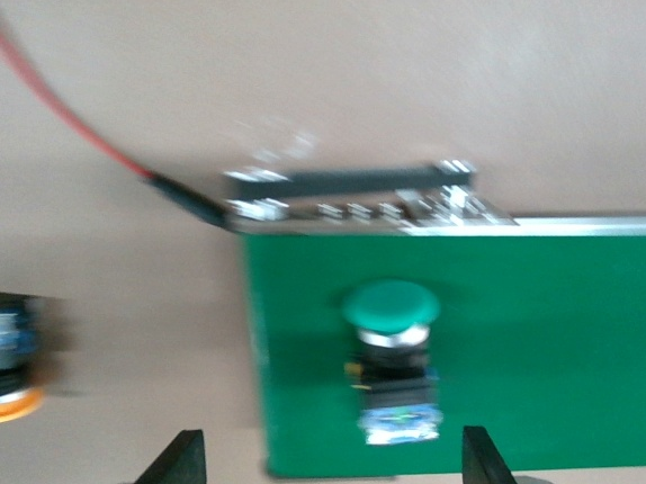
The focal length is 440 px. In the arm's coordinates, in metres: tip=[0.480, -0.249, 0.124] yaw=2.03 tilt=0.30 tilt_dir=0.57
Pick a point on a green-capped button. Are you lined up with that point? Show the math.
Green-capped button: at (391, 358)
Where the gripper would land: (338, 343)
Error right in the image ≈ 0.026 m
Error up in the image ≈ -0.004 m
Image right, in the arm's axes = (cos(yaw), sin(yaw)) = (cos(2.03), sin(2.03)) = (-0.443, 0.896)
Image up, in the arm's axes = (-sin(yaw), cos(yaw)) = (-0.896, -0.443)
Move = error right × image right + error up × image up = 0.026 × (-0.443, 0.896) + (-0.004) × (-0.896, -0.443) = (-0.008, 0.025) m
Goal = tip + move = (0.480, -0.249) + (-0.008, 0.025) = (0.472, -0.224) m
Length of the move = √((-0.008)² + 0.025²) = 0.026 m
Lined up (within 0.02 m)? 0.026 ≥ 0.02, so no
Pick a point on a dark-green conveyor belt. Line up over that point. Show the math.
Dark-green conveyor belt: at (585, 337)
Where the gripper would land: (338, 343)
Error right in the image ≈ 0.129 m
Error up in the image ≈ 0.000 m
Image right, in the arm's axes = (cos(yaw), sin(yaw)) = (cos(2.03), sin(2.03)) = (-0.443, 0.896)
Image up, in the arm's axes = (-sin(yaw), cos(yaw)) = (-0.896, -0.443)
Move = error right × image right + error up × image up = 0.129 × (-0.443, 0.896) + 0.000 × (-0.896, -0.443) = (-0.057, 0.116) m
Goal = tip + move = (0.480, -0.249) + (-0.057, 0.116) = (0.423, -0.133) m
Length of the move = √((-0.057)² + 0.116²) = 0.129 m
Lined up to begin with (within 0.02 m)? 0.129 ≥ 0.02, so no
